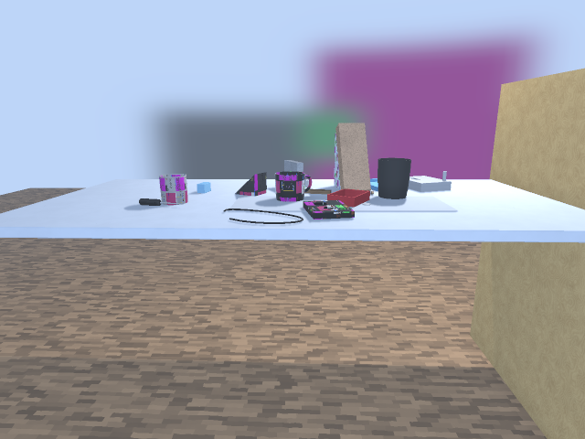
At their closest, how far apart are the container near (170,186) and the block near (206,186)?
Approx. 119 mm.
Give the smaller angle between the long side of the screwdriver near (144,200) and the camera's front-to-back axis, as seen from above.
Approx. 74°.
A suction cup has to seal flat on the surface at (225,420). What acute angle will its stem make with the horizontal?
Approx. 90°.
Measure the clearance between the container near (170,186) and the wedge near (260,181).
Approx. 172 mm.
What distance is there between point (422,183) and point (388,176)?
Approx. 208 mm.
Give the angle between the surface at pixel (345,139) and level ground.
Approx. 65°.
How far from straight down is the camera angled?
Approx. 75°.
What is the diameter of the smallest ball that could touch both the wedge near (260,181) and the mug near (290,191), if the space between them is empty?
Approx. 84 mm.
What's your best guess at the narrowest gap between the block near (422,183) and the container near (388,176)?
Approx. 105 mm.
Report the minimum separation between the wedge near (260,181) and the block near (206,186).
Approx. 105 mm.
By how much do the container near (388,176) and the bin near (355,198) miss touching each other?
Approx. 51 mm.
